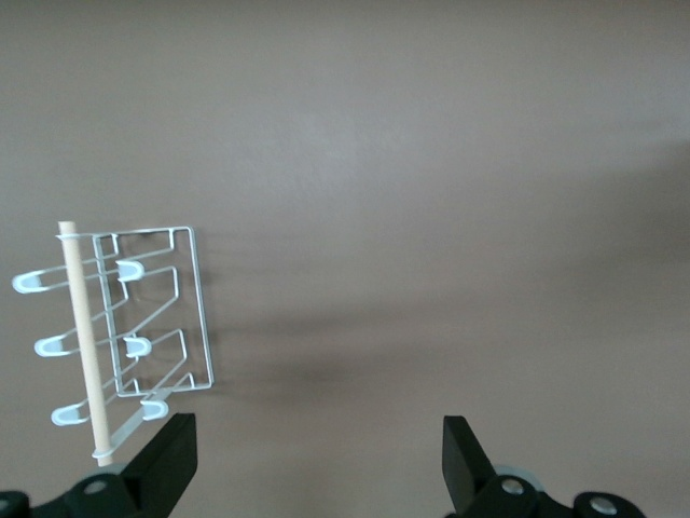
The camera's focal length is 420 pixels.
Q: What depth would a depth sensor at the camera report for the surface at 300,144 (centimeters)? No need to be exact. Leave out the unit.
A: 56
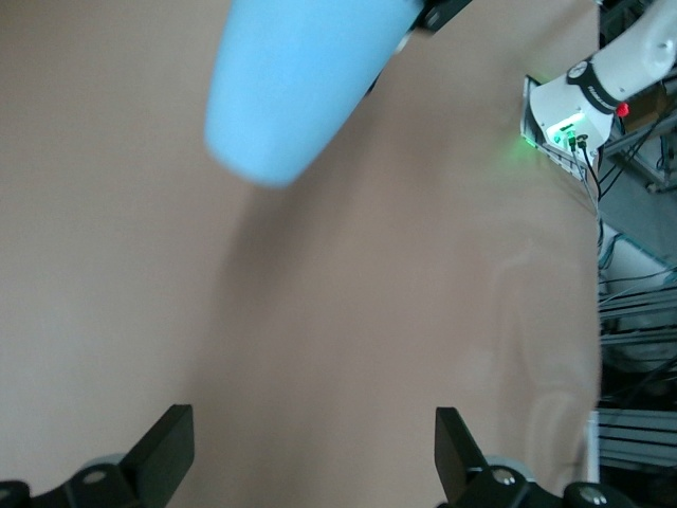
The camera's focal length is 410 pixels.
Q: What depth would a depth sensor at the camera report for the surface at 348,467 (centimeters)? No need to be exact. Leave out the unit.
A: 51
